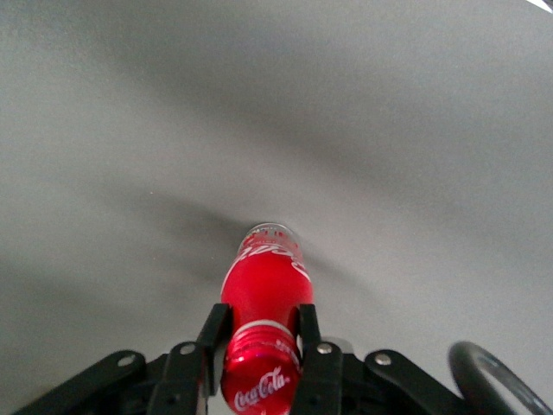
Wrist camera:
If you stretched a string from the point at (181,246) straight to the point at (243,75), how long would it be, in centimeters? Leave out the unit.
15.3
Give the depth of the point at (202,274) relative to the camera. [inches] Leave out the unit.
11.4
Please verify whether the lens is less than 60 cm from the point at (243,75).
yes
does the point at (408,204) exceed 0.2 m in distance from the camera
yes
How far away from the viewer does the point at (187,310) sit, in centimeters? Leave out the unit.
29.3
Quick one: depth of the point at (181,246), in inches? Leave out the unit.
11.3
